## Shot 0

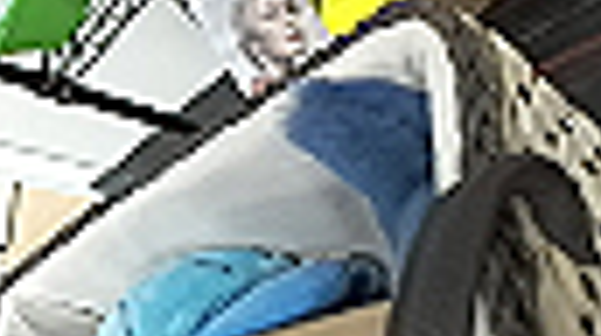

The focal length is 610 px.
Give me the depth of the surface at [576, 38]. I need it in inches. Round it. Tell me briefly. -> Estimated at 34 inches.
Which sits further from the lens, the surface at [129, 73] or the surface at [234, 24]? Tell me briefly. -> The more distant is the surface at [129, 73].
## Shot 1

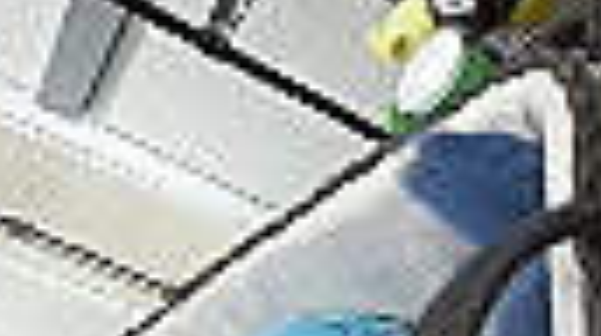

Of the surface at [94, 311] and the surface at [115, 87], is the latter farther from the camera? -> nope
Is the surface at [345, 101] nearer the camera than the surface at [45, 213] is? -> yep
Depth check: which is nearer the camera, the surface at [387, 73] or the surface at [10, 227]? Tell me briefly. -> The surface at [387, 73] is nearer.
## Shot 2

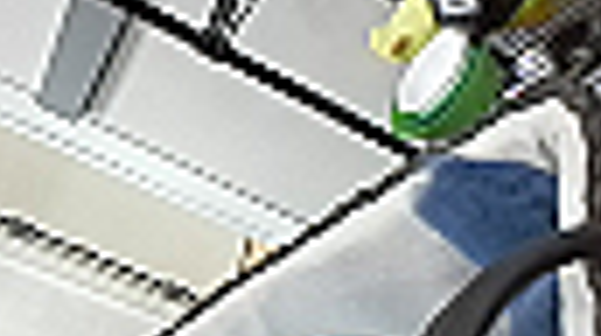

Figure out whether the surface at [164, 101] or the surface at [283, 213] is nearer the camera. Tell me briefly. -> Going with the surface at [164, 101].
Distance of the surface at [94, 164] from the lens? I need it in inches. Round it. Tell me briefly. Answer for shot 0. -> 69 inches or so.
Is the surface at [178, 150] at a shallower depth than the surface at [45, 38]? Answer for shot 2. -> nope
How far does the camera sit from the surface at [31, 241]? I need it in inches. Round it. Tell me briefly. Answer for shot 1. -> Depth: 107 inches.
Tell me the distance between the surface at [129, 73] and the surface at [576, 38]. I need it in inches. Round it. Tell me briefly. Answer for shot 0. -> I'd say 39 inches.
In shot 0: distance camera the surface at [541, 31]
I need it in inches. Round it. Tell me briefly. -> About 27 inches.
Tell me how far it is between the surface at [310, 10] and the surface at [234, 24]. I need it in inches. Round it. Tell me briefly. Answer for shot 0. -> Best guess: 5 inches.
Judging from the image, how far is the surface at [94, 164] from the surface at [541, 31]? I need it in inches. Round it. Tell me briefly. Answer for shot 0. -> About 55 inches, straight-line.
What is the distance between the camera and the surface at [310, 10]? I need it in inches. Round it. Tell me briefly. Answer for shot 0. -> Looks like 32 inches.
